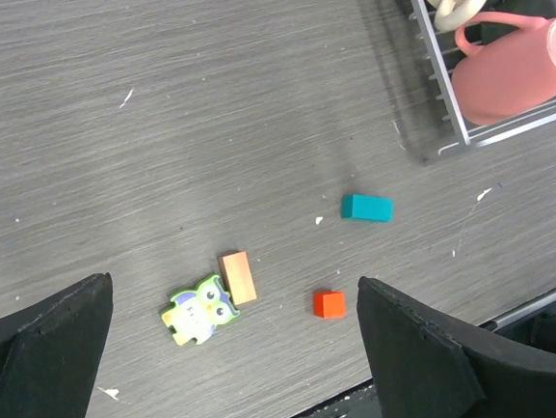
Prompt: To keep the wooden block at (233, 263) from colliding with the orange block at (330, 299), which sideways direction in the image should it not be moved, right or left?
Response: Right.

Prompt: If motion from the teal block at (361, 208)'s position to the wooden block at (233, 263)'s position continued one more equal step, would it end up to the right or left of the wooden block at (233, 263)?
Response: Left.

